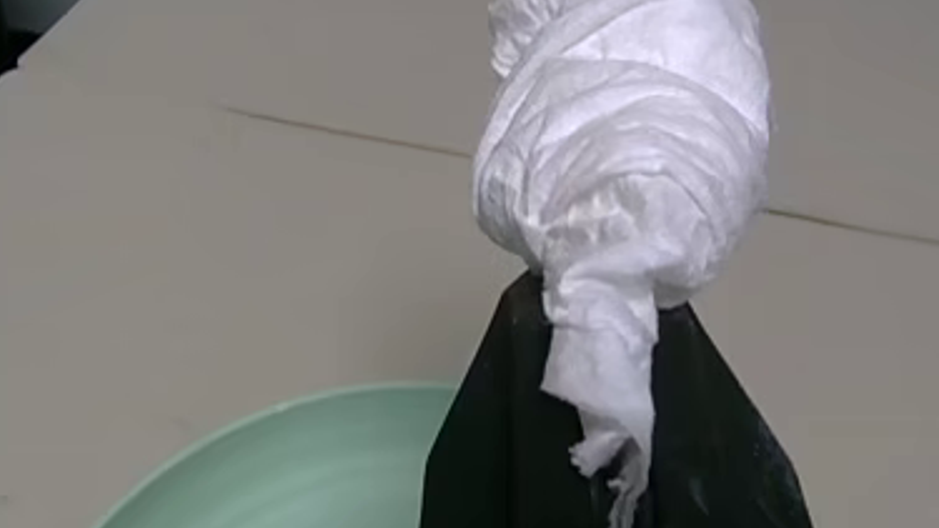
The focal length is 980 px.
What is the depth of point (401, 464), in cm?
27.7
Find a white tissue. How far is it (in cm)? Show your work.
Position in the image: (619, 173)
Edges: (475, 186), (754, 208)
Size in the image = √((754 - 475)² + (208 - 186)²) = 280 px
Actual size ≈ 3.2 cm
Depth = focal length × actual size / size in the image = 980 × 3.2 / 280 = 11.2 cm
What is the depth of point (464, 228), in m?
0.377
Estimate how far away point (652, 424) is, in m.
0.086
